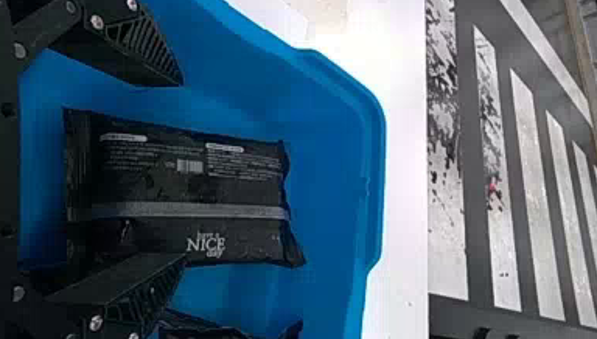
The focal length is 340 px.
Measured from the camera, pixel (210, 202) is 18.2 centimetres away.
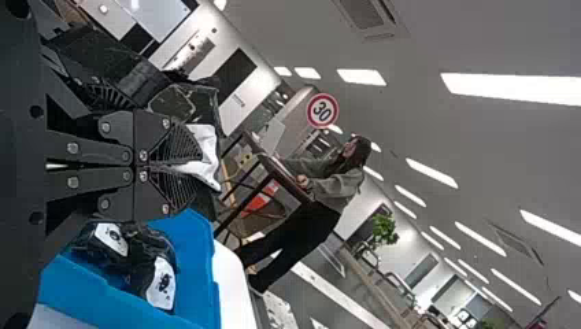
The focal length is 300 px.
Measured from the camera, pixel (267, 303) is 261.0 centimetres away.
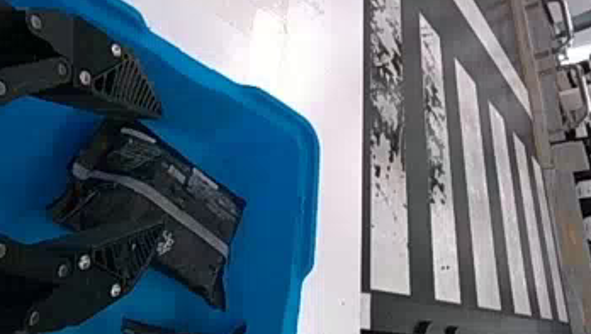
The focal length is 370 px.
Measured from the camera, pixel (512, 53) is 572.5 centimetres away.
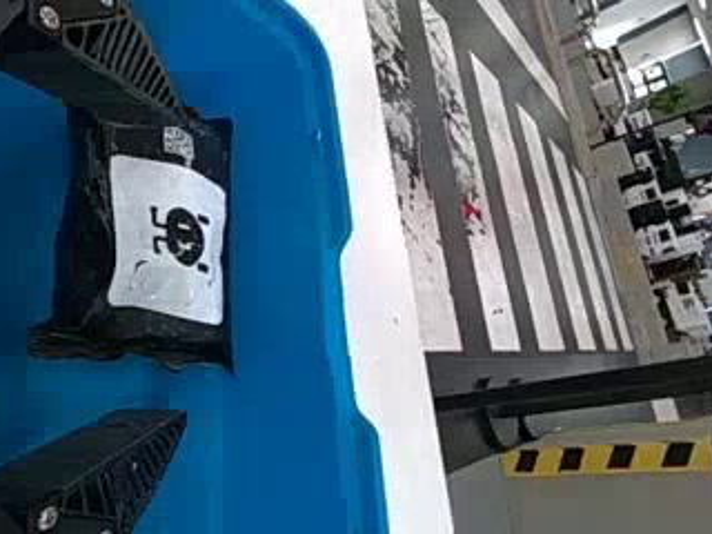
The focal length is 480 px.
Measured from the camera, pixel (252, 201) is 24.3 centimetres away.
